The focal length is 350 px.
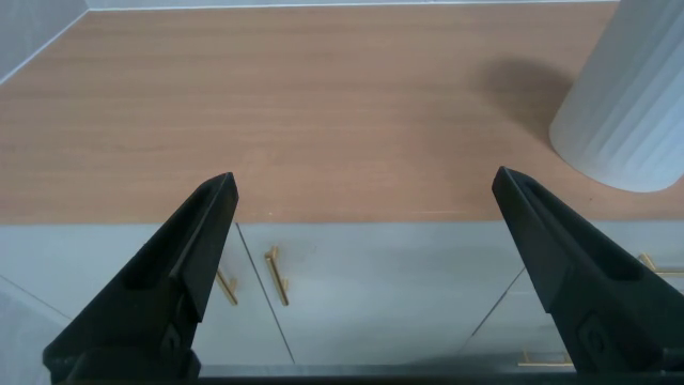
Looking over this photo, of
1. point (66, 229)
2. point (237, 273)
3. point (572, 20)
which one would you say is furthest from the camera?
point (572, 20)

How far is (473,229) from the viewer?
1.416 ft

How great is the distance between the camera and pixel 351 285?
0.59m

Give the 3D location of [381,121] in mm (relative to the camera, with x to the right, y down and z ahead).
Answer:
(57, -111, 513)

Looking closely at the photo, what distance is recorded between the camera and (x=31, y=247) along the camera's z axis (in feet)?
1.52

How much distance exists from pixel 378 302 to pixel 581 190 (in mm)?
386

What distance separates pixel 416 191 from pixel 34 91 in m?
0.64

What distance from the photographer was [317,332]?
2.716 feet

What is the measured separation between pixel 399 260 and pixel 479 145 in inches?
7.79

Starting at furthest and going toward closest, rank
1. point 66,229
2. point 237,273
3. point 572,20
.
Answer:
point 572,20 > point 237,273 > point 66,229

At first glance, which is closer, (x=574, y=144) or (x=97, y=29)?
(x=574, y=144)

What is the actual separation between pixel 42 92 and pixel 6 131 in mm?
98

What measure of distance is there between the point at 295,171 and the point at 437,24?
1.735 ft

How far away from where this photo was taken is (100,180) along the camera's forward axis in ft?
1.43

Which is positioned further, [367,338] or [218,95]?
[367,338]

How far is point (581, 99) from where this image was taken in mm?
419

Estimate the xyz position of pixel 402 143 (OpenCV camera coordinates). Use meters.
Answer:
(0.083, -0.073, 0.480)

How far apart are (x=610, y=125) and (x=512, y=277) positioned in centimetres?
28.8

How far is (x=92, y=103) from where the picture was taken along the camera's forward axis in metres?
0.54

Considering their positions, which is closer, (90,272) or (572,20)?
(90,272)

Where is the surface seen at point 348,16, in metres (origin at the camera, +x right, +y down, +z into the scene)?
(0.014, -0.396, 0.760)

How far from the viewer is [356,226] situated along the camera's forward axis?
43.0cm

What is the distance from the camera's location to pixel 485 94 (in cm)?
56.7
